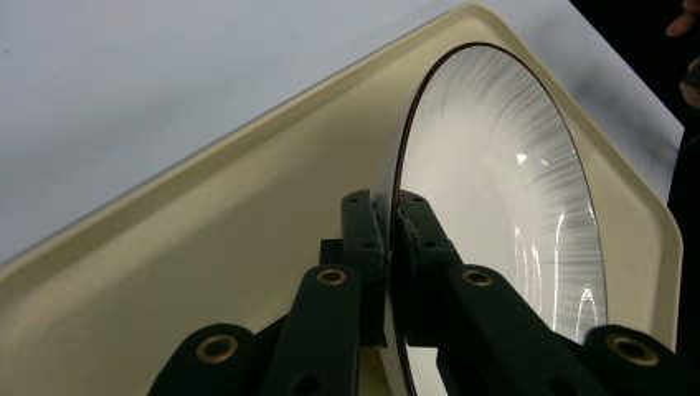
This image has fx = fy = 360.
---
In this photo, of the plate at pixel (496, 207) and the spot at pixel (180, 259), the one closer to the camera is the spot at pixel (180, 259).
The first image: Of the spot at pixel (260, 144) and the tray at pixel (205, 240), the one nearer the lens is the tray at pixel (205, 240).
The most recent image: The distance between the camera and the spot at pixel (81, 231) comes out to 12 cm.
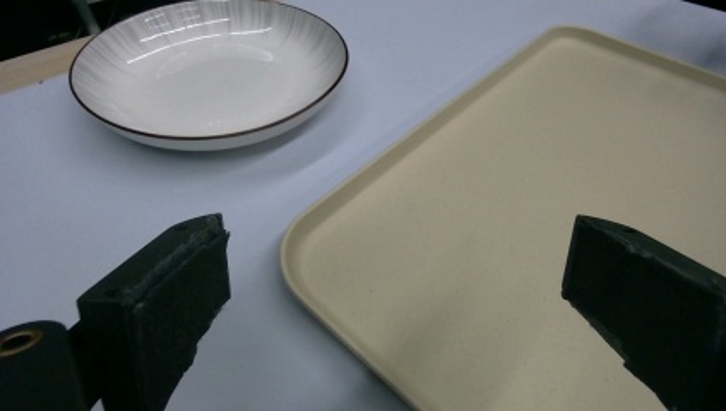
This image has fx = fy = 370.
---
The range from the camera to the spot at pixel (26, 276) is 18 cm.
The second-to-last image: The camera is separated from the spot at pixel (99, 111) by 15 cm.
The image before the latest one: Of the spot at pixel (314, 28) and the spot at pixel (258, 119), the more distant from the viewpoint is the spot at pixel (314, 28).
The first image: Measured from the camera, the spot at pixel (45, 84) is 14 cm away.
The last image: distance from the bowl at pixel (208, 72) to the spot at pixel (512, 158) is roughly 24 cm
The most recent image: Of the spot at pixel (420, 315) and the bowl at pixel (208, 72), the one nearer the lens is the spot at pixel (420, 315).
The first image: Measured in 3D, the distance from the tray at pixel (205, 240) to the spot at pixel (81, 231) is 4 cm.
